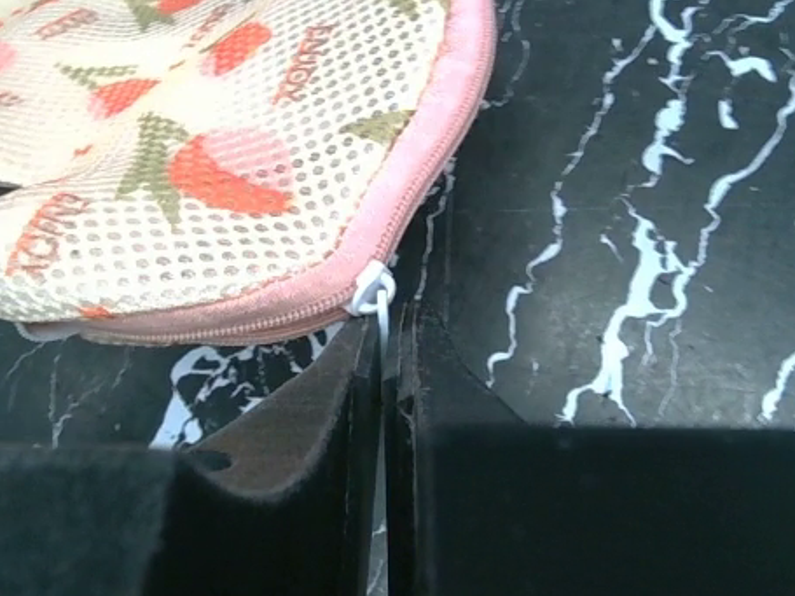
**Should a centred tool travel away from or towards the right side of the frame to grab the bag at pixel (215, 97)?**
away from

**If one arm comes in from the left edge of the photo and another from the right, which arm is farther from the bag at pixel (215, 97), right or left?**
right

